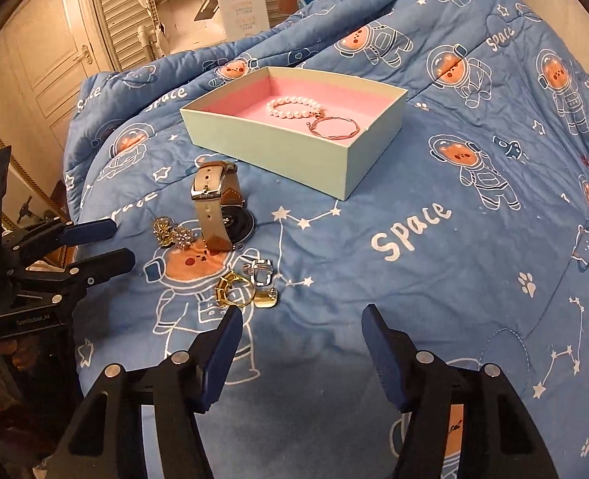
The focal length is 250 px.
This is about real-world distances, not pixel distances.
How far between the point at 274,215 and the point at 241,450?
154mm

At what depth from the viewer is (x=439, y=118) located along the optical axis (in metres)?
0.25

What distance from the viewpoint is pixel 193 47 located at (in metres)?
0.84

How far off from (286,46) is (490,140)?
32.3 cm

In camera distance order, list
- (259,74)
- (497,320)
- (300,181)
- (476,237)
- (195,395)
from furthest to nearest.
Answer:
(259,74), (300,181), (476,237), (497,320), (195,395)

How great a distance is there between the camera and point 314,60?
310mm

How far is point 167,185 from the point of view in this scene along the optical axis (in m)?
0.21

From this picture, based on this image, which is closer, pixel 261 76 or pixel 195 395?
pixel 195 395

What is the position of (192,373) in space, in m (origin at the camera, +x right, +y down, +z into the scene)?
(-0.034, 0.044, 0.067)

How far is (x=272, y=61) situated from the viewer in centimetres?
31.2

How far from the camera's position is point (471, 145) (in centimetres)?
21.5

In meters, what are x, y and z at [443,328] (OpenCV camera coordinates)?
(0.086, 0.051, 0.117)

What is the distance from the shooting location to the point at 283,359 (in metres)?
0.12

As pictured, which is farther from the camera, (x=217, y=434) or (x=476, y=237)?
(x=476, y=237)

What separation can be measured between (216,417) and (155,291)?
0.09 m

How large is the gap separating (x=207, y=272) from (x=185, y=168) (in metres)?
0.13

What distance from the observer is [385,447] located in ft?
0.27

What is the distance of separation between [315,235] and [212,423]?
13.2cm

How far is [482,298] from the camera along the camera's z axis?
12.2 centimetres

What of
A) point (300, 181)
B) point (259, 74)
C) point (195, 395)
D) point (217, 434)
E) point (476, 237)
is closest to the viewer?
point (195, 395)

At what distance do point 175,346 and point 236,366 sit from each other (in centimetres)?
3.9

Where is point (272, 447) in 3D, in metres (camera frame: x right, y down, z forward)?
(-0.012, 0.101, 0.088)
